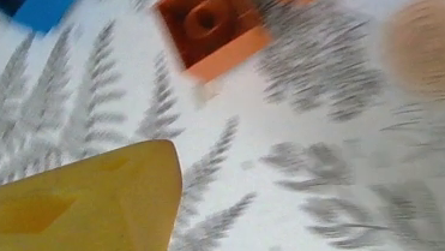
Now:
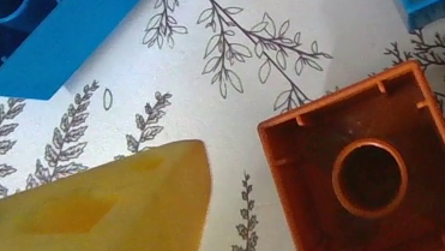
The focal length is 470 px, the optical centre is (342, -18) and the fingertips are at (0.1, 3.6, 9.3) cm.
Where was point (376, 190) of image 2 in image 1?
[210, 24]
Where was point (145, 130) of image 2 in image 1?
[103, 40]
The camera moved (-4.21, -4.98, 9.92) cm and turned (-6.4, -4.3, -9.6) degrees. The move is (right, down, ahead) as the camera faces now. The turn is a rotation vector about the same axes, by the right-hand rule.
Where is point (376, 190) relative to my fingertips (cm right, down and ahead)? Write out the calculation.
Match in image 1: (210, 24)
Lens distortion: small
Corrected for the turn = (210, 24) rotated by (6.4, 4.3, 9.6) degrees = (247, -48)
Parallax in y = -48 − 190 = -238 px
Pixels from centre = -48 − (-18) = -30 px
Depth = (focal length × move down − pixels from centre × move ahead) ÷ parallax = (470 × (-4.98) − (-30) × 9.92) ÷ (-238) = (-2340.6 − (-297.6)) ÷ (-238) = -2043 ÷ (-238) = 8.6 cm
Right of the camera = (x − centre x) × depth ÷ focal length = (376 − 342) × 8.6 ÷ 470 = 0.6 cm
Down from the camera = (y − centre y) × depth ÷ focal length = (190 − (-18)) × 8.6 ÷ 470 = 3.8 cm
Offset = (right, down, depth) − fingertips = (0.6, 3.8, 8.6) − (0.1, 3.6, 9.3) = (0.5, 0.2, -0.7) cm
If I closed now, would that point be between the fingertips? yes
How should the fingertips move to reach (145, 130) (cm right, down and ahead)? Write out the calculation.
Match in image 1: (103, 40)
Lens distortion: small
Corrected for the turn = (103, 40) rotated by (6.4, 4.3, 9.6) degrees = (145, -50)
Parallax in y = -50 − 130 = -180 px
Pixels from centre = -50 − (-18) = -32 px
Depth = (focal length × move down − pixels from centre × move ahead) ÷ parallax = (470 × (-4.98) − (-32) × 9.92) ÷ (-180) = (-2340.6 − (-317.44)) ÷ (-180) = -2023.16 ÷ (-180) = 11.2 cm
Right of the camera = (x − centre x) × depth ÷ focal length = (145 − 342) × 11.2 ÷ 470 = -4.7 cm
Down from the camera = (y − centre y) × depth ÷ focal length = (130 − (-18)) × 11.2 ÷ 470 = 3.5 cm
Offset = (right, down, depth) − fingertips = (-4.7, 3.5, 11.2) − (0.1, 3.6, 9.3) = (-4.8, -0.1, 1.9) cm
If I closed now, would that point be between the fingertips? no
